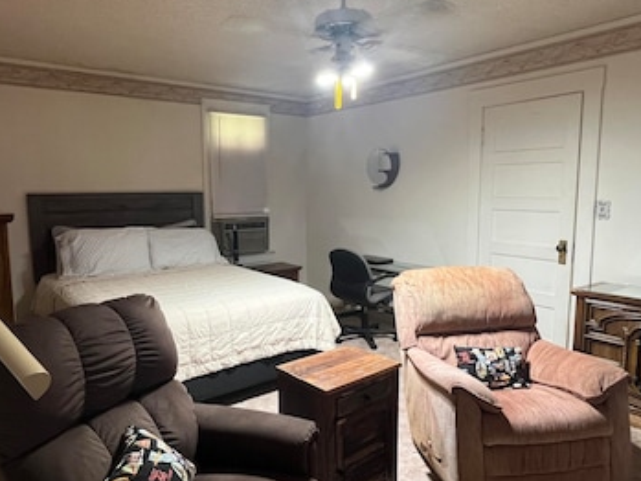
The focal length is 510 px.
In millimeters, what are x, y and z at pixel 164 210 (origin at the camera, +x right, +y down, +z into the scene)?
(-1427, -273, 4608)

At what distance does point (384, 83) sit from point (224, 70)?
4.70 ft

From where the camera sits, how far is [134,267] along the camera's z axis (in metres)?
3.95

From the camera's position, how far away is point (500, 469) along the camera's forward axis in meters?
2.10

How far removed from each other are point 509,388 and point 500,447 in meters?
0.39

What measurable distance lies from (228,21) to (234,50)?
0.90 m

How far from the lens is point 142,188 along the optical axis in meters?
4.52

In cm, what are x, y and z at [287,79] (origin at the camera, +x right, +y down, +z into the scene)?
(-31, -146, 467)

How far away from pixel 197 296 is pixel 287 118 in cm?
283

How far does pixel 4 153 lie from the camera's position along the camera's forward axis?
3846 mm

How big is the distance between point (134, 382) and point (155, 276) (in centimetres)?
217

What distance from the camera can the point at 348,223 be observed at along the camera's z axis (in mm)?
5247

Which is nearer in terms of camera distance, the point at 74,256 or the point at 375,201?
the point at 74,256

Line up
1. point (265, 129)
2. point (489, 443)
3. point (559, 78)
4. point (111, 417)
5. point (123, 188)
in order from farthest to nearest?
point (265, 129)
point (123, 188)
point (559, 78)
point (489, 443)
point (111, 417)

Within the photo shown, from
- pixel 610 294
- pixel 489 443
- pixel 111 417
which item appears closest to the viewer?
pixel 111 417

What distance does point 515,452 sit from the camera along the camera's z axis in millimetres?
2100

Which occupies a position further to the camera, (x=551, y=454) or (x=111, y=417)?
(x=551, y=454)

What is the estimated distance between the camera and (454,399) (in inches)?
83.0

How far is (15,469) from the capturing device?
4.37ft

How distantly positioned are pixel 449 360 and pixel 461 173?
6.64 feet

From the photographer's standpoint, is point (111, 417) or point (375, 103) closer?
point (111, 417)

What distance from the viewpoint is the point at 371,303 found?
167 inches

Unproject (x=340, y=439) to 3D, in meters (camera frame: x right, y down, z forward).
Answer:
(0.08, 0.78, 1.98)
